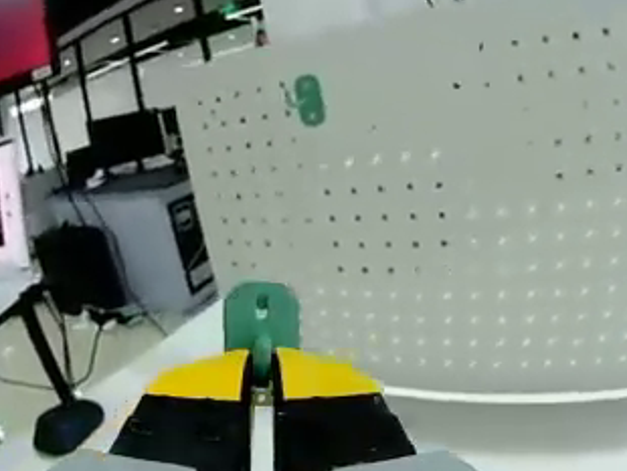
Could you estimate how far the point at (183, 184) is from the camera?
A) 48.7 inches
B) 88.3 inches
B

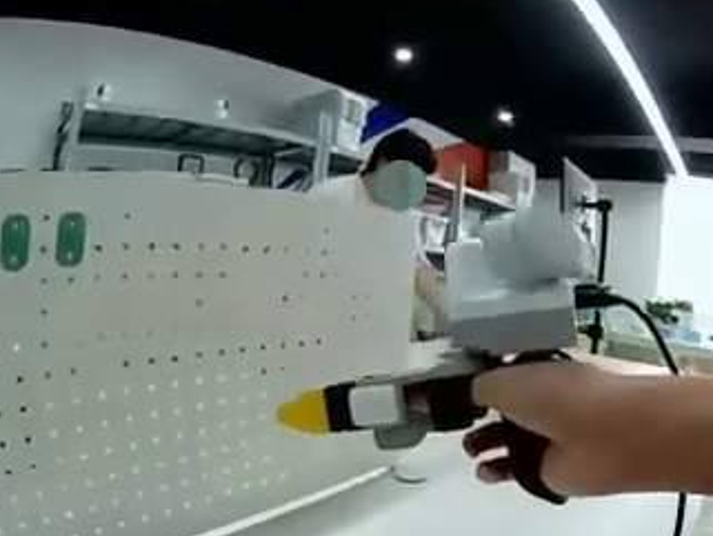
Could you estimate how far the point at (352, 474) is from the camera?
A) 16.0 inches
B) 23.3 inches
B

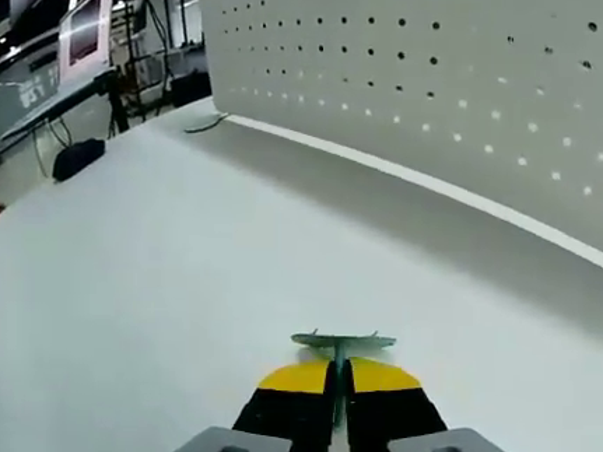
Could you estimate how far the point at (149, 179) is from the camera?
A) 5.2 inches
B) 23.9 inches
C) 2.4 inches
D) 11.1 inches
D

